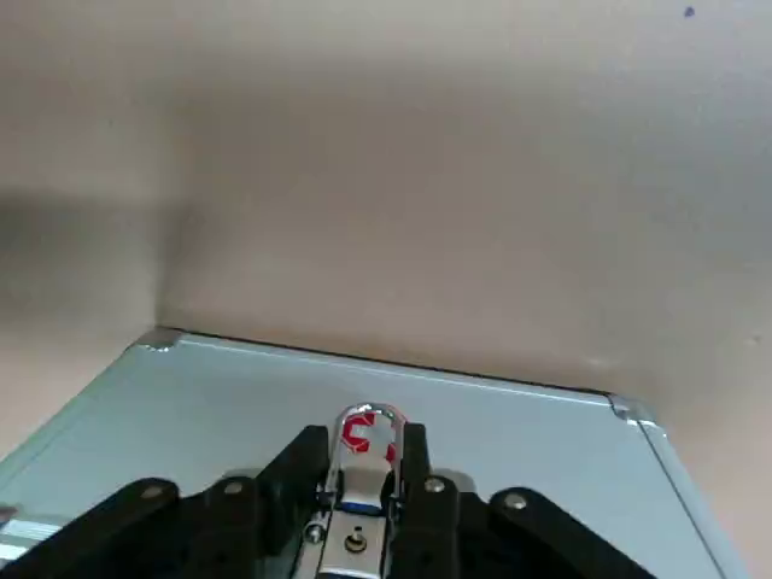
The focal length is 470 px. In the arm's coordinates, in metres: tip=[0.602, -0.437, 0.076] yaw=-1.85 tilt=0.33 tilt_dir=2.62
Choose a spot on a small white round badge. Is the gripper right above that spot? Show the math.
Small white round badge: pixel (364, 432)
Spot straight below the gripper: (363, 447)
Gap right in the image ~ -0.001 m
Gap up in the image ~ -0.003 m
Image right, in the arm's axes = (cos(yaw), sin(yaw)) = (cos(-1.85), sin(-1.85)) = (-0.276, -0.961)
Image up, in the arm's axes = (-sin(yaw), cos(yaw)) = (0.961, -0.276)
Move = gap right * image right + gap up * image up = -0.001 * (-0.276, -0.961) + (-0.003) * (0.961, -0.276) = (-0.003, 0.002) m
New position = tip + move = (0.602, -0.437) + (-0.003, 0.002) = (0.599, -0.435) m
Length of the move = sqrt((-0.003)**2 + 0.002**2) = 0.004 m
Lined up (within 0.02 m)? 0.004 < 0.02, so yes
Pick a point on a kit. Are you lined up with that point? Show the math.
Kit: pixel (520, 422)
Spot straight below the gripper: (363, 447)
Gap right in the image ~ 0.060 m
Gap up in the image ~ -0.019 m, after correcting for the viewing angle (in raw pixels, the point is above the landing spot)
Image right, in the arm's axes = (cos(yaw), sin(yaw)) = (cos(-1.85), sin(-1.85)) = (-0.276, -0.961)
Image up, in the arm's axes = (-sin(yaw), cos(yaw)) = (0.961, -0.276)
Move = gap right * image right + gap up * image up = 0.060 * (-0.276, -0.961) + (-0.019) * (0.961, -0.276) = (-0.035, -0.052) m
New position = tip + move = (0.602, -0.437) + (-0.035, -0.052) = (0.567, -0.489) m
Length of the move = sqrt((-0.035)**2 + (-0.052)**2) = 0.063 m
Lined up (within 0.02 m)? 0.063 >= 0.02, so no
